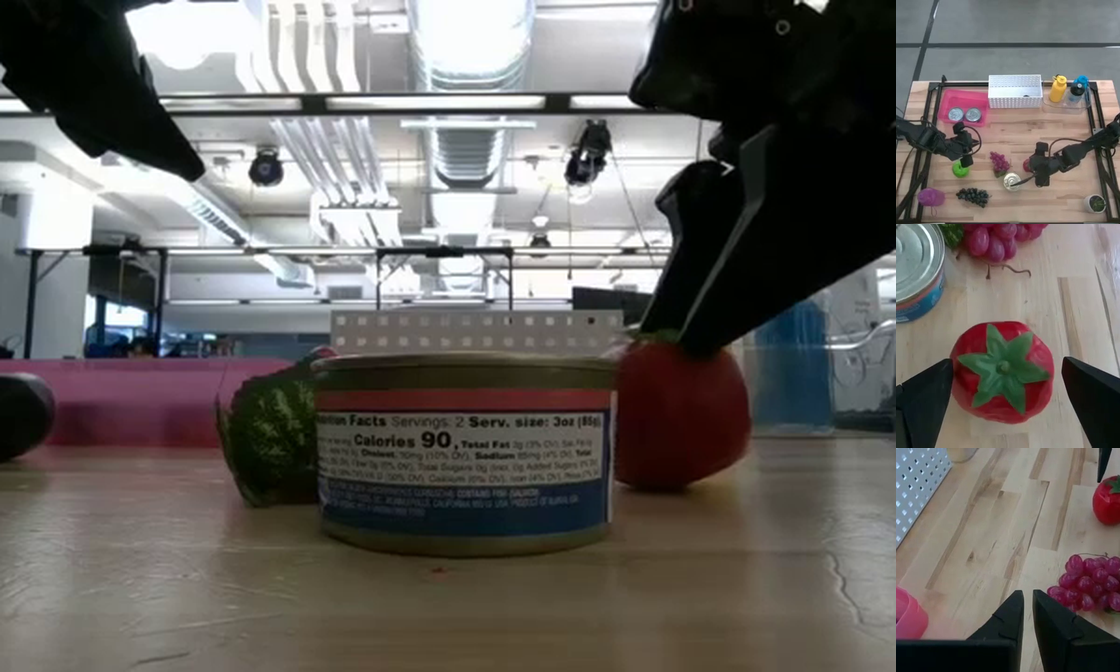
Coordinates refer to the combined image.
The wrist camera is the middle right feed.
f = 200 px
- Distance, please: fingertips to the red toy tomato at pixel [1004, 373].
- 7 millimeters
